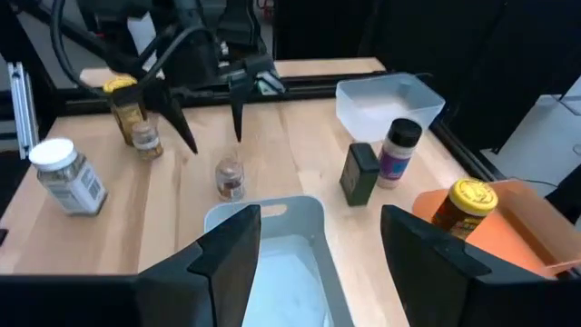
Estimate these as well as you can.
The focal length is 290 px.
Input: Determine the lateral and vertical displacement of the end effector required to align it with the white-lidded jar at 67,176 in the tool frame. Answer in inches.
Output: Left 11.2 inches and down 3.2 inches
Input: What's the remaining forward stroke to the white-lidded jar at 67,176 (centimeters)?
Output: 22.9 centimeters
